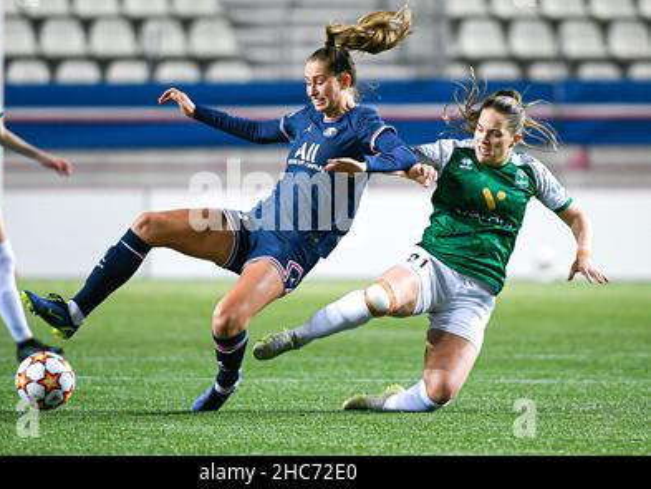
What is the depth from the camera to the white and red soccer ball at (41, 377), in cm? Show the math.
Edges: (14, 381), (76, 381)
Actual size across the view ≈ 26.4 cm
Size in the image = 76 − 14 = 62 px
Focal length ≈ 3050 px
Depth = focal length × actual size ÷ size in the image = 3050 × 26.4 ÷ 62 = 1298.7 cm
